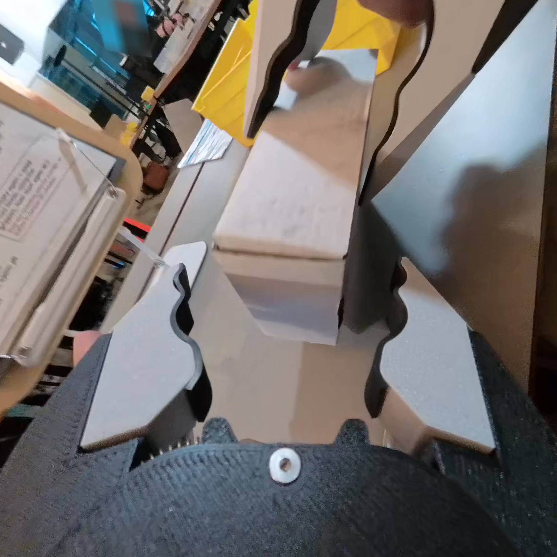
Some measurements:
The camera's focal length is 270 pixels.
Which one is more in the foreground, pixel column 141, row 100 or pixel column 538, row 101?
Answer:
pixel column 538, row 101
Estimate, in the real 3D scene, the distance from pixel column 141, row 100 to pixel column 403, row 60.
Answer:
approx. 5009 mm
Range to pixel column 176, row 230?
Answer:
approx. 570 mm
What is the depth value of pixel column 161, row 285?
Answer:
approx. 110 mm
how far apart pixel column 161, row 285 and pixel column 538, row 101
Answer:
approx. 253 mm
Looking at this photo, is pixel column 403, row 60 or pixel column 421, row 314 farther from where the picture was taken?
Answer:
pixel column 403, row 60
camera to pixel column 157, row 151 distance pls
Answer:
approx. 5102 mm
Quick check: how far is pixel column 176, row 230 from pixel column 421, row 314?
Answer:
approx. 557 mm
